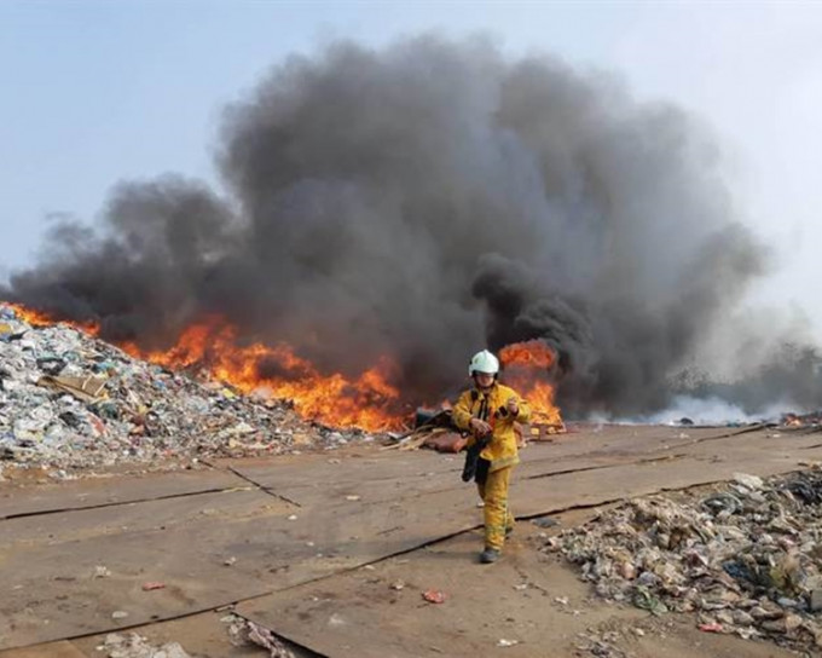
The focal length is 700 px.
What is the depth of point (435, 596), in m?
4.508
